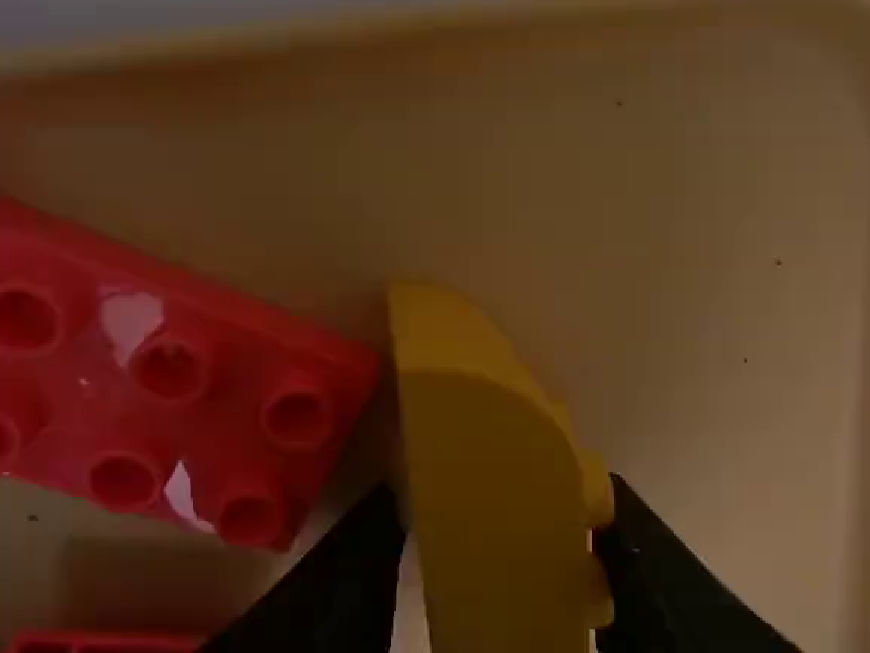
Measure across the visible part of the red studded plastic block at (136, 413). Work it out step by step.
Actual size ~ 3.1 cm
Opposite edges: (100, 503), (193, 276)
Apparent size = sqrt((193 - 100)**2 + (503 - 276)**2) = 245 px
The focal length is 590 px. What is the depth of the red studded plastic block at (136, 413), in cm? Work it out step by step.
Distance = focal length * actual size / apparent size = 590 * 3.1 / 245 = 7.5 cm
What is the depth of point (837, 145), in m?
0.093
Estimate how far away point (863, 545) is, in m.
0.119
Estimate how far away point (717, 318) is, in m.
0.099
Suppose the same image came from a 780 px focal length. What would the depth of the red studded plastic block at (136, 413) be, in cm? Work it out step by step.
Distance = focal length * actual size / apparent size = 780 * 3.1 / 245 = 9.9 cm
